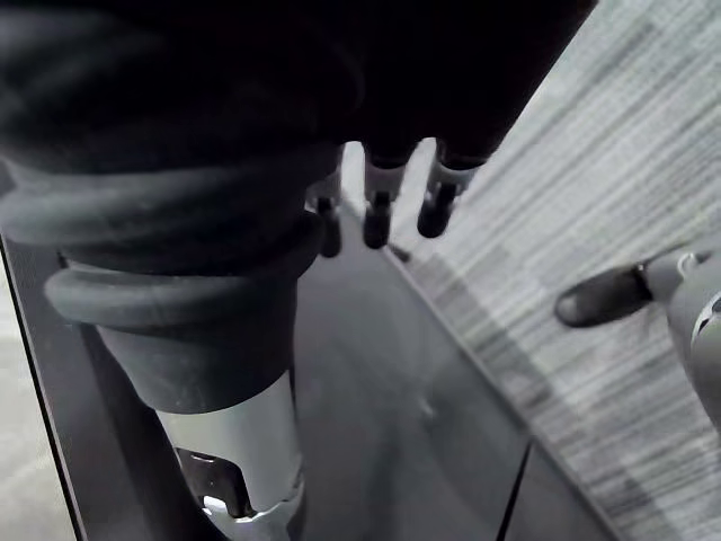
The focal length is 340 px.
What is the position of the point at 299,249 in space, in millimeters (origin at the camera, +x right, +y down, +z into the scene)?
(-10, -6, 64)

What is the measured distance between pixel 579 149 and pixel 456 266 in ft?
0.834

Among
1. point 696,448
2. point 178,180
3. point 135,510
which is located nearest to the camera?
point 178,180

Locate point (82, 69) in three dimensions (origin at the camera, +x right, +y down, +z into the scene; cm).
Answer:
(-2.9, -2.3, 3.6)

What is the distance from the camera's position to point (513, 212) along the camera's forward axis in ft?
1.879

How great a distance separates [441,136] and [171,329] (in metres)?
0.090

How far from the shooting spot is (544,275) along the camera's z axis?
548mm

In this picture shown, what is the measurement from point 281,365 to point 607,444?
0.630 meters

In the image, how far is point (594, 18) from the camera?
0.504 meters

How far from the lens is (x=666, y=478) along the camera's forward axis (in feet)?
1.550

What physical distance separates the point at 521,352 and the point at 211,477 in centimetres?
59.2

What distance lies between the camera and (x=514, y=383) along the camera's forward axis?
1.898 feet

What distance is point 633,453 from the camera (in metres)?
0.492

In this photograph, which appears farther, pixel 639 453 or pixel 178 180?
pixel 639 453

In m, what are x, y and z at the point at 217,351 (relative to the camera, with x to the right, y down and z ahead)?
(-0.024, 0.012, 0.061)

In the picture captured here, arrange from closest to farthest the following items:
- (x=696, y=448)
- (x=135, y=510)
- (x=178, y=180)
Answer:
(x=178, y=180), (x=135, y=510), (x=696, y=448)

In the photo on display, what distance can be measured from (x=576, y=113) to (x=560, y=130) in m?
0.029

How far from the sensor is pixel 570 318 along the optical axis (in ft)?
1.731

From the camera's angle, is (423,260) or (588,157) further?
(423,260)

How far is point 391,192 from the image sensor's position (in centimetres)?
16.9

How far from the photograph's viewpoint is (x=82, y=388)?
0.104m

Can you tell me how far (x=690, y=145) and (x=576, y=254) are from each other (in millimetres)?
190

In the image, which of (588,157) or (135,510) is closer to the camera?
(135,510)
